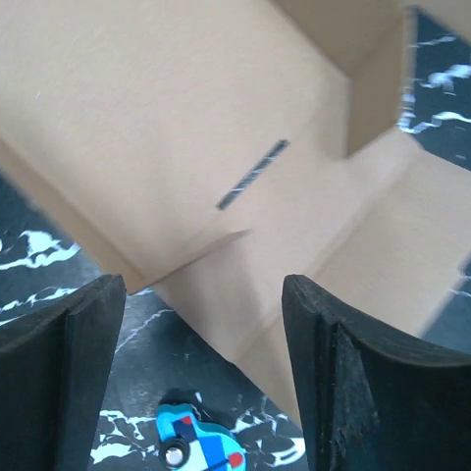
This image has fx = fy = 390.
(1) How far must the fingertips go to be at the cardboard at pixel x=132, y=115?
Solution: 13.9 cm.
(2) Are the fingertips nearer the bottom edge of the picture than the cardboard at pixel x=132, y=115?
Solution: Yes.
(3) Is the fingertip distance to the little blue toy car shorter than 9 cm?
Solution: No.
